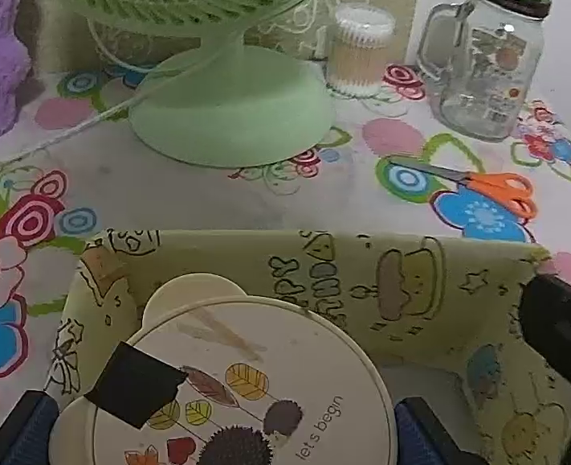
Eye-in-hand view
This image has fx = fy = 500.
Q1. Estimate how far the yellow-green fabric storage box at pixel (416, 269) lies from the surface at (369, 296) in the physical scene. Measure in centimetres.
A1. 2.4

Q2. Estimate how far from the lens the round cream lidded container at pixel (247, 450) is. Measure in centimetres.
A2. 10.3

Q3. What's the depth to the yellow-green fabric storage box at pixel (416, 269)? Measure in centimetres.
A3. 20.0

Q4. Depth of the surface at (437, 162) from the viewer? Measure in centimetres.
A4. 39.2

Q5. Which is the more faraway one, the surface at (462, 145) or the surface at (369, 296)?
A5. surface at (462, 145)

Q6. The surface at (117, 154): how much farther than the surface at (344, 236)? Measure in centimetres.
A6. 17.7

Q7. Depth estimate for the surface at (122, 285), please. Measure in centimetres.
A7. 18.8

